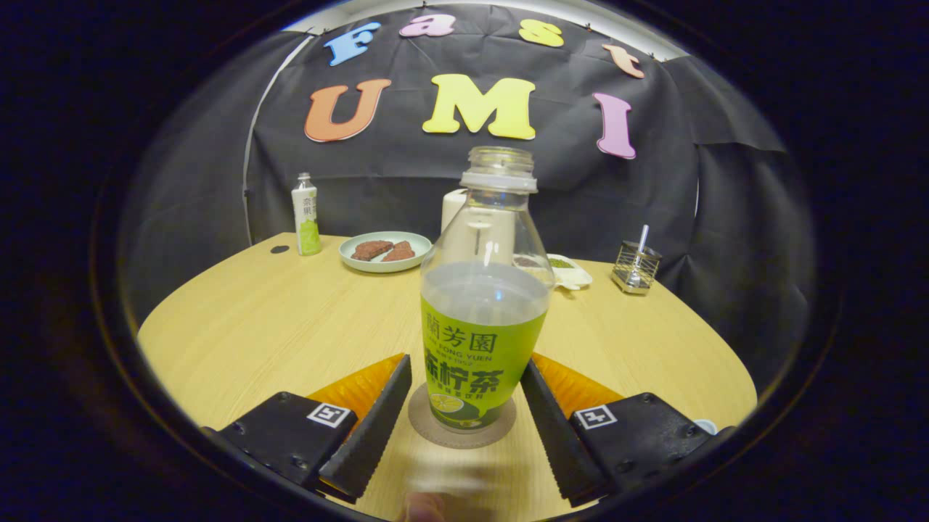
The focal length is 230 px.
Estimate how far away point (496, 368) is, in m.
0.103
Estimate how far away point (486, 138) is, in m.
0.603
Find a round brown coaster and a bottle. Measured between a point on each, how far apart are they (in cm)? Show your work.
Round brown coaster: at (459, 439), depth ≈ 13.5 cm
Bottle: at (488, 278), depth ≈ 9.3 cm
Gap in the image plane ≈ 15.5 cm
Depth gap = 13.5 - 9.3 = 4.2 cm
Distance = √(gap in the image plane² + depth gap²) = √(15.5² + 4.2²) = 16.1 cm
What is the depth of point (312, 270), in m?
0.425
